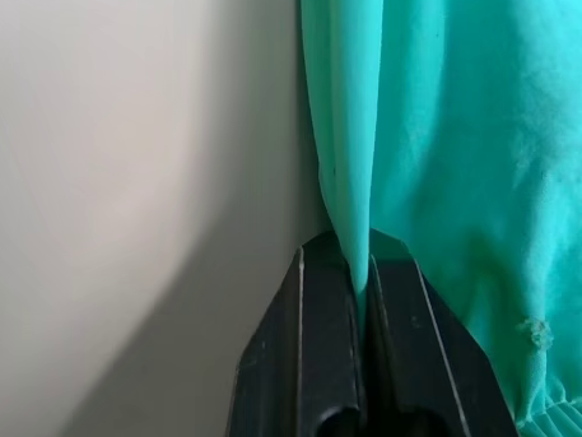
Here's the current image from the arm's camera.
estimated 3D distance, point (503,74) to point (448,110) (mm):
15
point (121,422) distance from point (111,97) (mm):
52
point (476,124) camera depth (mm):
104
